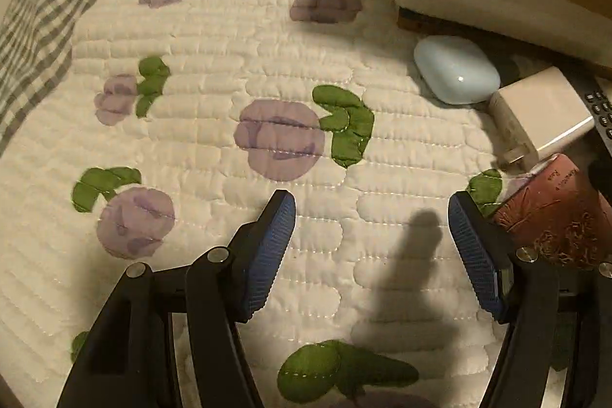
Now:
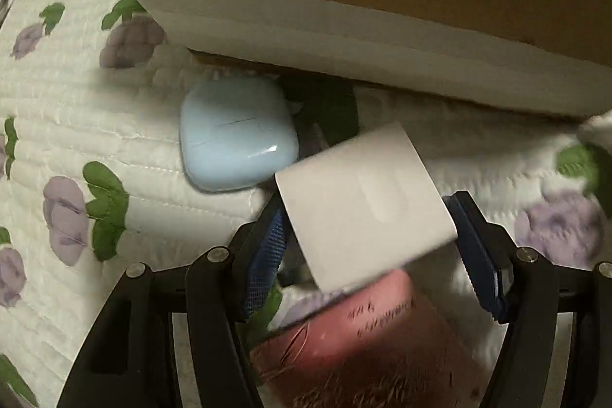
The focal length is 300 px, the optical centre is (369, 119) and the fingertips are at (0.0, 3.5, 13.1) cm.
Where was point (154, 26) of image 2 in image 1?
out of view
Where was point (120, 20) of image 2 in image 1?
out of view
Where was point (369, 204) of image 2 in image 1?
[553, 105]
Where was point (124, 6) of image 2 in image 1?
out of view
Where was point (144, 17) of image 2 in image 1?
out of view
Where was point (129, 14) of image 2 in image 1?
out of view
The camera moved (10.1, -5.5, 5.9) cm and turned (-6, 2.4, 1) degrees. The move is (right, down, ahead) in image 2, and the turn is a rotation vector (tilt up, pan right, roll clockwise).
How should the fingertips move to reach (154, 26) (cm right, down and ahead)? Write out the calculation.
In image 1: out of view, so can't triangulate
Depth by eye ~ 13.7 cm
Right of the camera ~ -12.6 cm
Down from the camera ~ -5.5 cm
From the fingertips = (right, down, depth) - fingertips = (-12.6, -5.5, 13.7) - (0.0, 3.5, 13.1) = (-12.6, -9.0, 0.6) cm
Would the fingertips close on that exact spot? no
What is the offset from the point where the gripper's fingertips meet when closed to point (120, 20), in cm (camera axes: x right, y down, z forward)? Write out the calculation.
In image 1: out of view, so can't triangulate
Depth by eye ~ 13.6 cm
Right of the camera ~ -16.1 cm
Down from the camera ~ -6.4 cm
From the fingertips = (right, down, depth) - fingertips = (-16.1, -6.4, 13.6) - (0.0, 3.5, 13.1) = (-16.1, -9.9, 0.5) cm
Would the fingertips close on that exact spot? no
